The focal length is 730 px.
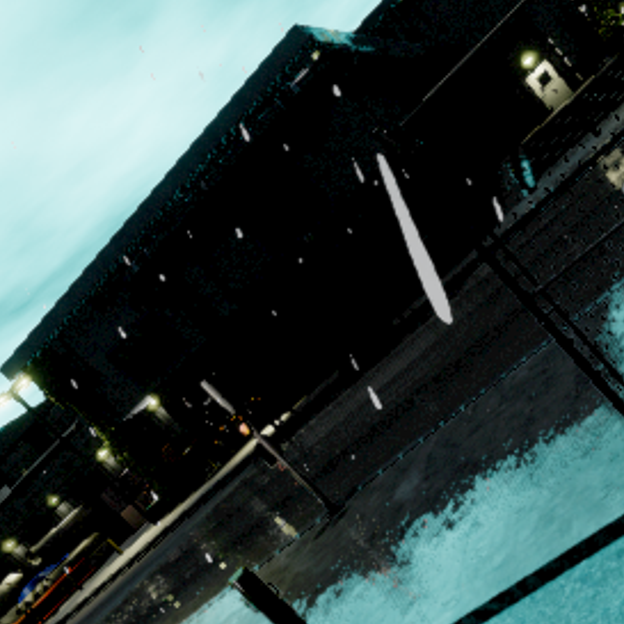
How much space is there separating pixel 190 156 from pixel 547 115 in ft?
66.8

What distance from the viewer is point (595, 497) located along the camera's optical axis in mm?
5187

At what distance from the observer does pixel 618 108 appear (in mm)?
30150

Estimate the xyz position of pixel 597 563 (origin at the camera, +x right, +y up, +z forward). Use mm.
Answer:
(2000, -1764, 4725)

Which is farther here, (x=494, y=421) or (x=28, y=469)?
(x=28, y=469)

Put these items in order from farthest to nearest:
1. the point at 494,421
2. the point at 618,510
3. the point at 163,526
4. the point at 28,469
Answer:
1. the point at 28,469
2. the point at 163,526
3. the point at 494,421
4. the point at 618,510

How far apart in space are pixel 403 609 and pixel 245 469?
2449 cm

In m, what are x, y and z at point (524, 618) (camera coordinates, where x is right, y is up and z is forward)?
(1.53, -2.21, 4.92)

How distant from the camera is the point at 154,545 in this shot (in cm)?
3368

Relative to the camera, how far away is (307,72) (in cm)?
2872

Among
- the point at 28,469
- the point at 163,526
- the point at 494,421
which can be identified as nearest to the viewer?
the point at 494,421

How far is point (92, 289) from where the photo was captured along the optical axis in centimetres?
3567

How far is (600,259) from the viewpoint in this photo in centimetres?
1229

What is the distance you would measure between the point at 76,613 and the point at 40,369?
38.7ft

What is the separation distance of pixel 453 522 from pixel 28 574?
57966 millimetres

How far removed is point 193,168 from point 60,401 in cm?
1434

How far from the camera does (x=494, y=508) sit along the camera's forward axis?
6533 mm

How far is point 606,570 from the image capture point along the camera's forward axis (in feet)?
15.0

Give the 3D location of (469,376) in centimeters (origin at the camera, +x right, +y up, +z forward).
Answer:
(291, -118, 1290)

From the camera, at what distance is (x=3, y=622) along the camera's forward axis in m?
51.2

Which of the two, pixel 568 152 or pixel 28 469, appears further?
pixel 28 469

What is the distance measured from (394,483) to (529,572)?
4.94 m
